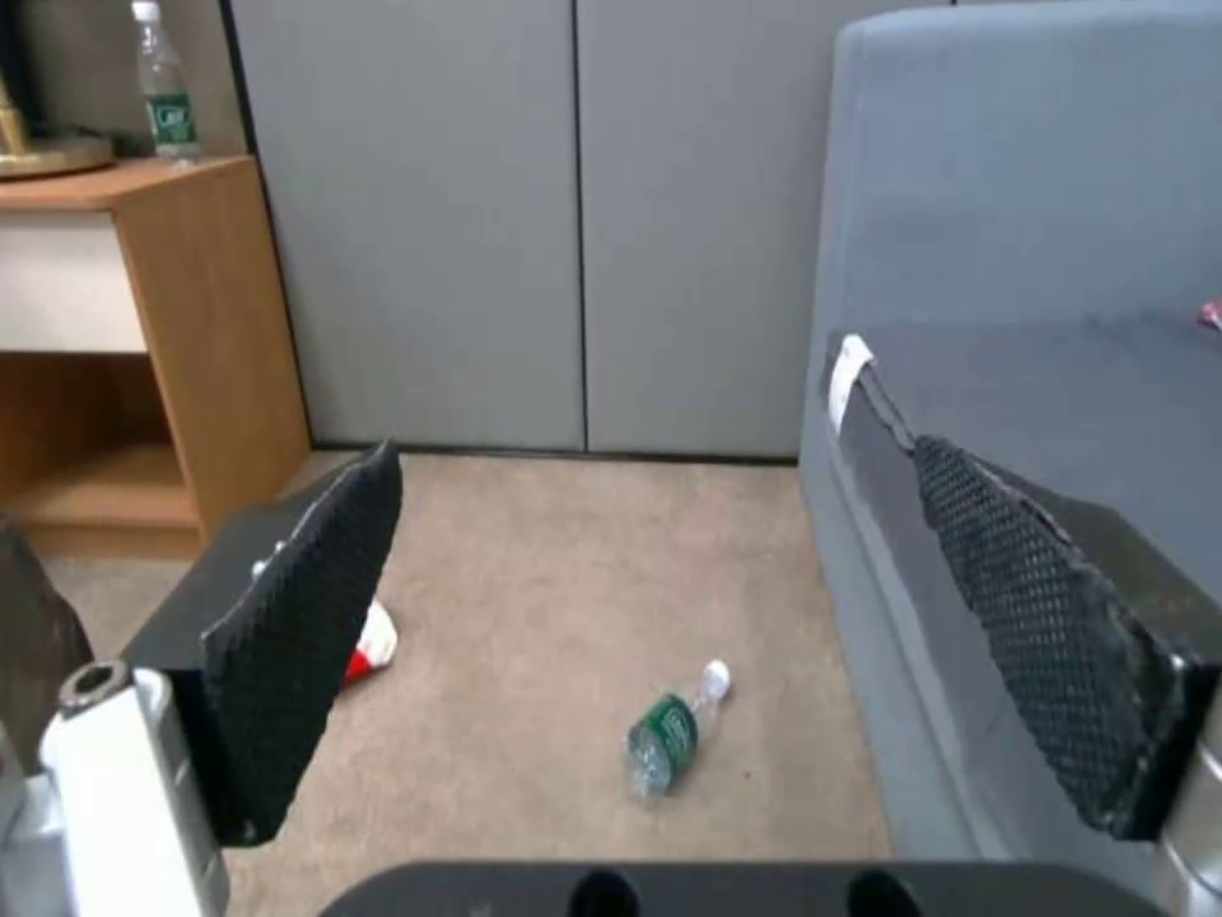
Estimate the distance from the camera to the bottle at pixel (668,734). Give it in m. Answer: 0.652 m
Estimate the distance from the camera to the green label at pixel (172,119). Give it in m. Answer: 0.916 m
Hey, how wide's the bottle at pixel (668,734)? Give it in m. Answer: 0.060 m
